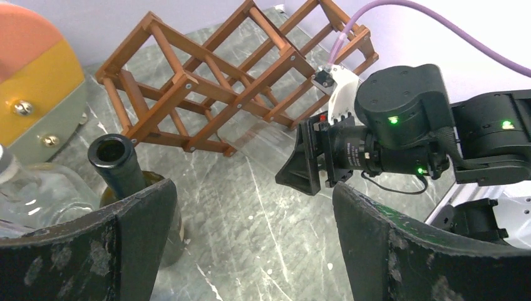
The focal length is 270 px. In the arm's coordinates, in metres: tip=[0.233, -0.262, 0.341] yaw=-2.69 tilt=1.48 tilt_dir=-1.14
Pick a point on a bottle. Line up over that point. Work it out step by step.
Bottle: at (47, 195)
Where the gripper would land: (216, 278)
Error right in the picture ≈ -0.201 m
Error up in the picture ≈ 0.053 m
Picture right, in the arm's axes = (cos(yaw), sin(yaw)) = (cos(-2.69), sin(-2.69)) = (-0.900, -0.436)
Picture up, in the arm's axes = (-sin(yaw), cos(yaw)) = (0.436, -0.900)
Move = error right × picture right + error up × picture up = -0.201 × (-0.900, -0.436) + 0.053 × (0.436, -0.900) = (0.204, 0.040) m
New position = tip + move = (0.233, -0.262) + (0.204, 0.040) = (0.437, -0.222) m
Length of the move = √(0.204² + 0.040²) = 0.208 m
Lined up already (within 0.02 m)? 0.208 ≥ 0.02, so no
